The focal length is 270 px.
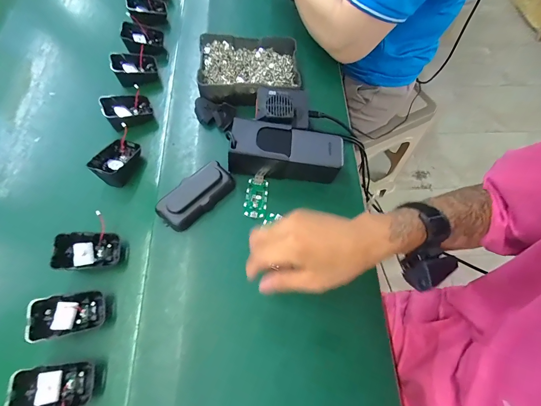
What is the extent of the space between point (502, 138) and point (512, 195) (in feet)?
4.47

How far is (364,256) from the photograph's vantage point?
266mm

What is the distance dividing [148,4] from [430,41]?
0.56 m

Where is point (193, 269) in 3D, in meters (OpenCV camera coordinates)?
(-0.100, 0.086, 0.356)

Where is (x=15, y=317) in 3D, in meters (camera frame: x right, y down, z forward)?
(-0.470, 0.211, 0.505)

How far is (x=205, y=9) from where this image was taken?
0.56 metres

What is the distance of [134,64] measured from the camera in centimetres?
46.8

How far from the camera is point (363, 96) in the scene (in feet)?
2.00

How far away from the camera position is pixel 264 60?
0.46 meters

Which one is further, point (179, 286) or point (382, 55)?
point (382, 55)

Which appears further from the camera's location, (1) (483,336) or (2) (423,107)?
(2) (423,107)

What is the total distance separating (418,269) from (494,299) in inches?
4.89

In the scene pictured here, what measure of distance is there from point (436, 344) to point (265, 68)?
49.3 cm

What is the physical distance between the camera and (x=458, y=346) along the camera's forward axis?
1.229ft

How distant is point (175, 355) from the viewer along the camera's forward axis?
12.90 inches

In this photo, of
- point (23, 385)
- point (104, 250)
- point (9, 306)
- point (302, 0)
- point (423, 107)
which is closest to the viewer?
point (23, 385)

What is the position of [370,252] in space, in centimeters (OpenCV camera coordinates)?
(9.8, 4.9, 26.8)

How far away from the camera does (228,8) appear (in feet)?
1.89

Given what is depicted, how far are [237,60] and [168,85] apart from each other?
125 mm

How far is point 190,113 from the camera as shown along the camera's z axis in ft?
1.44

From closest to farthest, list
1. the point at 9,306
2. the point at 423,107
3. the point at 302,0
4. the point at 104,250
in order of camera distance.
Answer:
the point at 104,250, the point at 302,0, the point at 9,306, the point at 423,107

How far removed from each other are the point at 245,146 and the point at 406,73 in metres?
0.44
